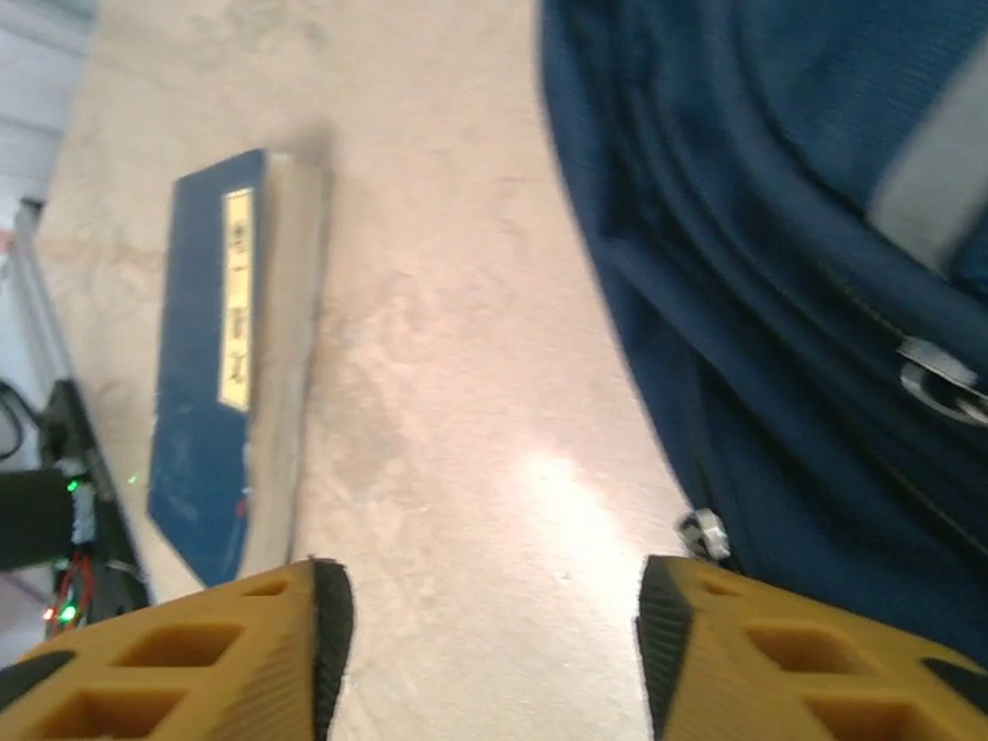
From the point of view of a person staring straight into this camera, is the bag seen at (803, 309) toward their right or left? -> left
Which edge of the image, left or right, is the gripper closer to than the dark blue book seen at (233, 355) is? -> right
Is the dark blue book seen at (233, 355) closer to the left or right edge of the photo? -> left
